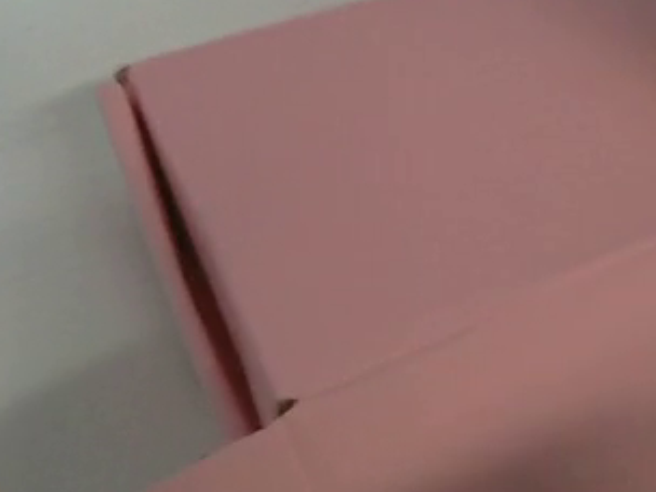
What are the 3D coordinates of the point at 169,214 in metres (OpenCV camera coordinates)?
(-0.037, -0.007, 0.204)

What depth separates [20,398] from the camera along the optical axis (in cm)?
19.6

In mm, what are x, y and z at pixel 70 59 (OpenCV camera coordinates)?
(-69, -51, 235)

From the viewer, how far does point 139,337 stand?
20.2cm

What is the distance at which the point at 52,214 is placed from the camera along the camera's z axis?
0.215 meters

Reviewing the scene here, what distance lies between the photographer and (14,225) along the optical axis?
21.3cm

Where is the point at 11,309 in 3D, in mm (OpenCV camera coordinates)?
(-72, 15, 204)

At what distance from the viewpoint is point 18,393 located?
0.642ft

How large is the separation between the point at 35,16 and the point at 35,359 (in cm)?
9.9

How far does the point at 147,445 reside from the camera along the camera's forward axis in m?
0.192

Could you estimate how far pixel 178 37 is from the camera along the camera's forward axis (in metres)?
0.240

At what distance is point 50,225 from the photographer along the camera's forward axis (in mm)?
214

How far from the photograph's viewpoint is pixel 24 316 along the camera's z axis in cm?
20.3
